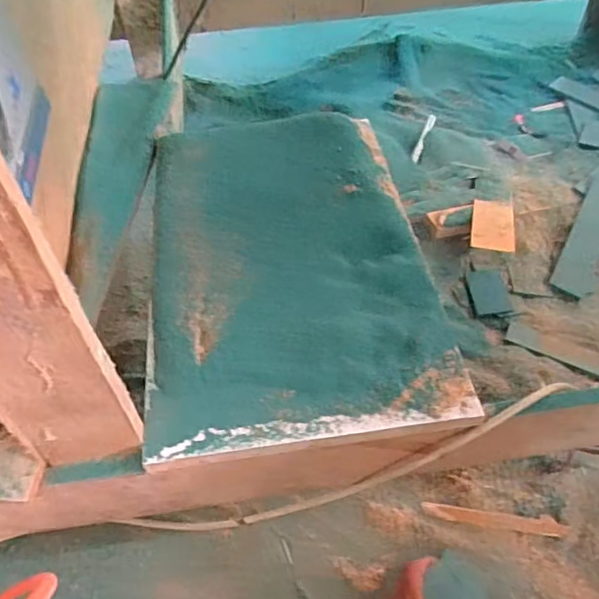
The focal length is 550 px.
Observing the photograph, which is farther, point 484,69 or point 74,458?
point 484,69

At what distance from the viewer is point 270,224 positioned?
0.594 metres

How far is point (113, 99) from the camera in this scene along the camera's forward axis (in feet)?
2.574

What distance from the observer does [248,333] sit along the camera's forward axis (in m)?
0.515

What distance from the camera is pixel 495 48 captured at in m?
1.217

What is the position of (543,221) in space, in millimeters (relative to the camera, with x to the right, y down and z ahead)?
(377, -121, 850)

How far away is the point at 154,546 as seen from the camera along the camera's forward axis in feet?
1.943

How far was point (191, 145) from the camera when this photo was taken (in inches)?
27.36

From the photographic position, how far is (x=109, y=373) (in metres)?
0.386

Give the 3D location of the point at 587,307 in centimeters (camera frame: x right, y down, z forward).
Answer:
(41.4, 1.2, 79.1)

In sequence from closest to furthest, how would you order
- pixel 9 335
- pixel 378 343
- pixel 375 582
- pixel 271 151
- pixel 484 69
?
pixel 9 335
pixel 378 343
pixel 375 582
pixel 271 151
pixel 484 69

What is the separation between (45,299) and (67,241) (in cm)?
29.7

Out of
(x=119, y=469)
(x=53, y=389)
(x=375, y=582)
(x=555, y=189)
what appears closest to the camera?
(x=53, y=389)

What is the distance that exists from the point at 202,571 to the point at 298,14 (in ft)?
3.419

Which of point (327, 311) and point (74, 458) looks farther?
point (327, 311)

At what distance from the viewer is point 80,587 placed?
1.819 ft

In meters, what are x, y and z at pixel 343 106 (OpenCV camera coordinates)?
(0.081, -0.358, 1.017)

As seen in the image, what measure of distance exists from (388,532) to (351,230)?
32.9 cm

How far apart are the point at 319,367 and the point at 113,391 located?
18.2cm

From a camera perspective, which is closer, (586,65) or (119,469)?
(119,469)

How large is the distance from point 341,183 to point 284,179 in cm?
6.8

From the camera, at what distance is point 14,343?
0.333 metres

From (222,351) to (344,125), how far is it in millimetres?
324
